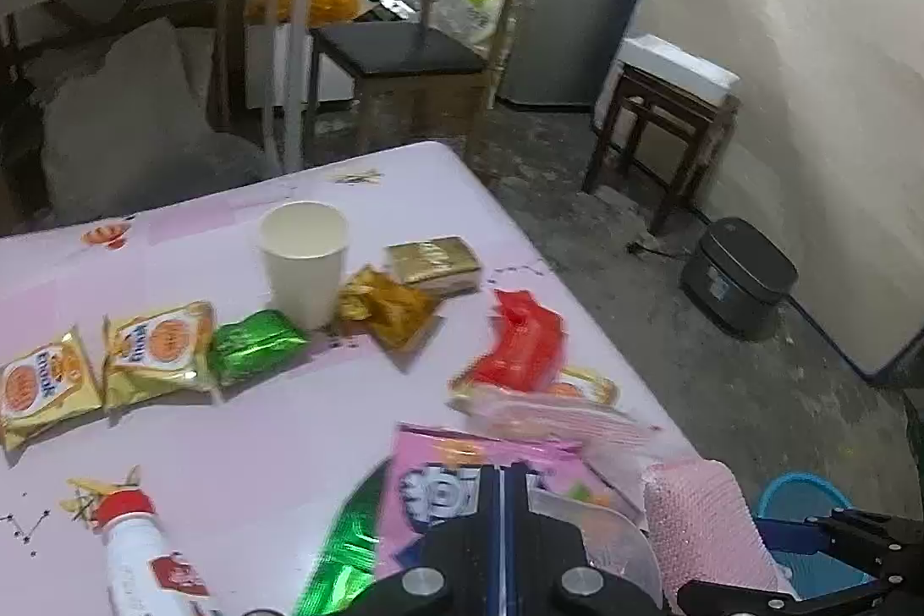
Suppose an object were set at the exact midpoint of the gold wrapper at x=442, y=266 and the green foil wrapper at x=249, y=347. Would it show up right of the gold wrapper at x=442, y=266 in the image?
No

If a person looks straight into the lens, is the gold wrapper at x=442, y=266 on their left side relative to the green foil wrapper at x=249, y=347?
Yes

